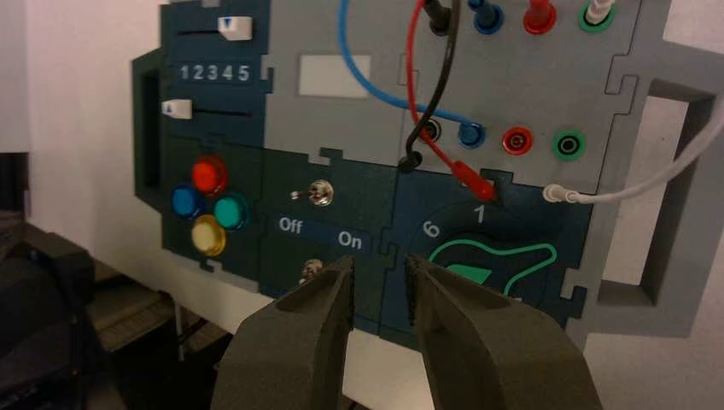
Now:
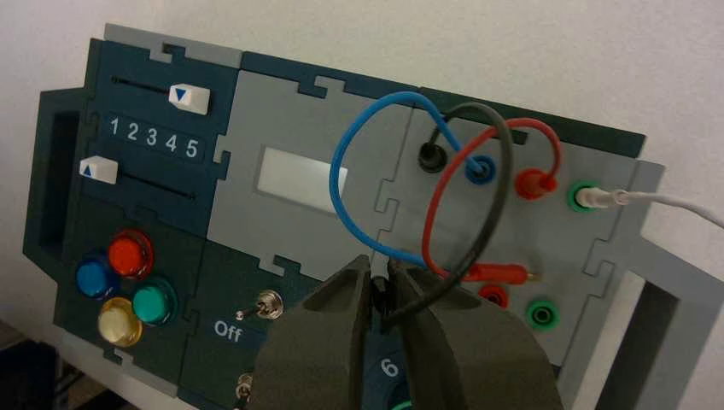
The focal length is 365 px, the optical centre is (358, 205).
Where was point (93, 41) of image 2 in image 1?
[161, 7]
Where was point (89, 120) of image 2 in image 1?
[166, 73]
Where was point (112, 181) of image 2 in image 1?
[188, 116]
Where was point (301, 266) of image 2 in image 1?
[343, 152]
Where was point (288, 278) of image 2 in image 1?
[333, 165]
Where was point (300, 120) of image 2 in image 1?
[326, 22]
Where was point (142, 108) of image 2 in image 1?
[202, 50]
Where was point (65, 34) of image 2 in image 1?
[145, 30]
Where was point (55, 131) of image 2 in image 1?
[144, 90]
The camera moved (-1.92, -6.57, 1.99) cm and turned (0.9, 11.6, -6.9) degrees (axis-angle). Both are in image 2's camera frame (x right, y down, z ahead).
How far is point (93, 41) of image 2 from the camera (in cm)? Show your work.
In image 1: (161, 7)
Lens distortion: small
Corrected for the turn = (161, 7) rotated by (-0.9, -11.6, 6.9) degrees = (85, -42)
Disparity in y = -42 - 41 = -83 px
Pixels from centre = -42 - 205 = -247 px
Depth = (focal length * move down - pixels from centre * move ahead) / disparity = (365 * (-6.57) - (-247) * 1.99) / (-83) = (-2398.05 - (-491.53)) / (-83) = -1906.52 / (-83) = 23.0 cm
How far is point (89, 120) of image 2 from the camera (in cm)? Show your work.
In image 1: (166, 73)
Lens distortion: small
Corrected for the turn = (166, 73) rotated by (-0.9, -11.6, 6.9) degrees = (81, 32)
Disparity in y = 32 - 120 = -88 px
Pixels from centre = 32 - 205 = -173 px
Depth = (focal length * move down - pixels from centre * move ahead) / disparity = (365 * (-6.57) - (-173) * 1.99) / (-88) = (-2398.05 - (-344.27)) / (-88) = -2053.78 / (-88) = 23.3 cm
